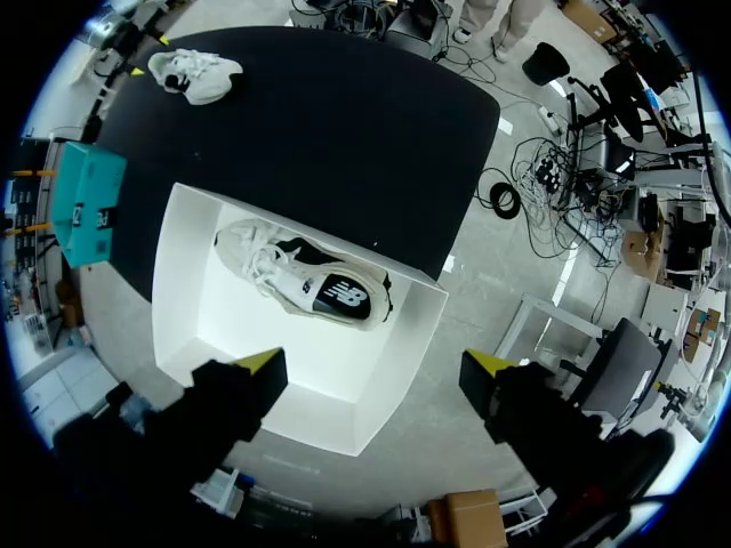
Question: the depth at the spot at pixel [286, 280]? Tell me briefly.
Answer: Looks like 29.3 centimetres.

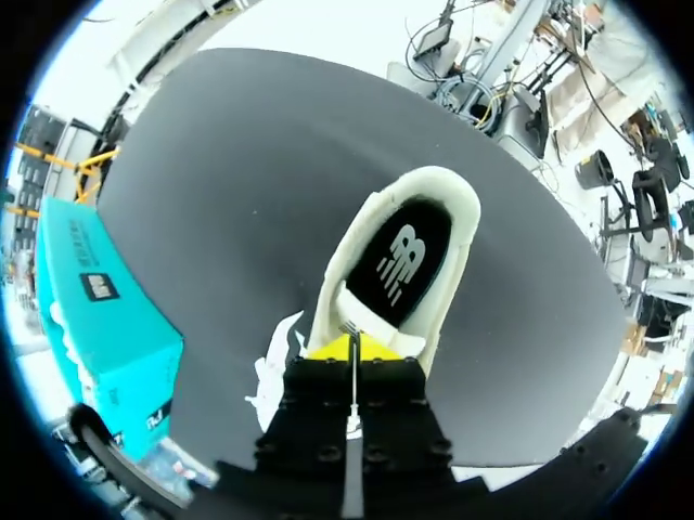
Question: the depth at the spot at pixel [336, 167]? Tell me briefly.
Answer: Looks like 22.0 centimetres.

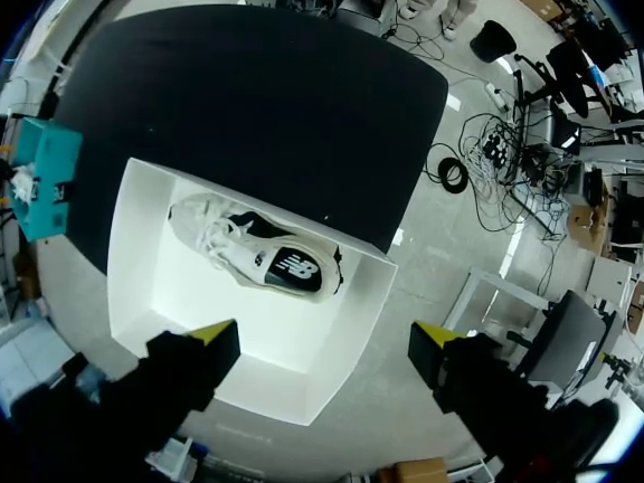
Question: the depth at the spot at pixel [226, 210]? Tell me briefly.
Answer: Looks like 31.5 centimetres.

